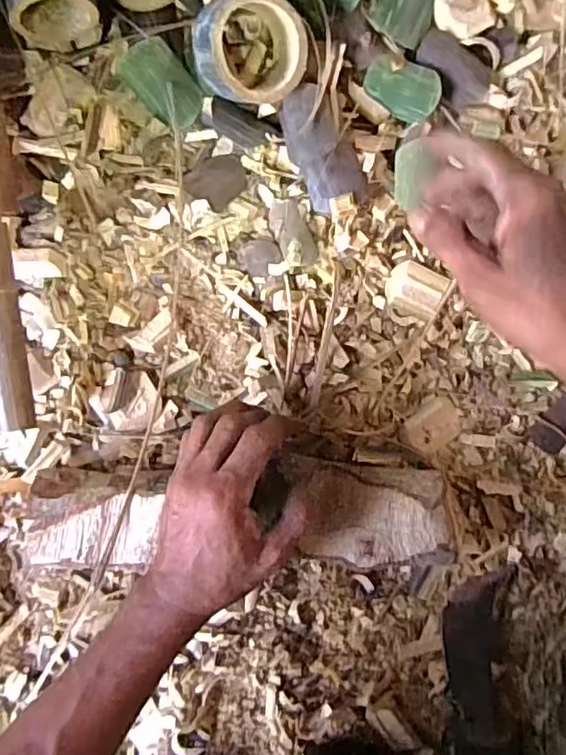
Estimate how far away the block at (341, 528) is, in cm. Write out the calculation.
Endpoints: (27, 514), (448, 512)
Actual size ≈ 32.6 cm
Size in the image = sqrt((448 - 27)^2 + (514 - 512)^2) = 421 px
Focal length ≈ 610 px
Depth = focal length * actual size / size in the image = 610 * 32.6 / 421 = 47.2 cm
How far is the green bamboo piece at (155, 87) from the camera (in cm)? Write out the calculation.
Endpoints: (130, 46), (195, 122)
Actual size ≈ 7.8 cm
Size in the image = sqrt((195 - 130)^2 + (122 - 46)^2) = 100 px
Depth = focal length * actual size / size in the image = 610 * 7.8 / 100 = 47.6 cm
